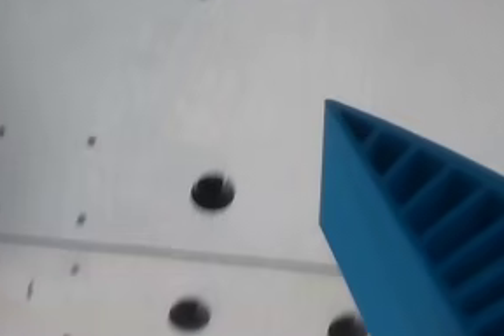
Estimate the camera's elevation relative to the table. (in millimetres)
Around 379mm.
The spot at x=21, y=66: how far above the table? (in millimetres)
Around 0mm.
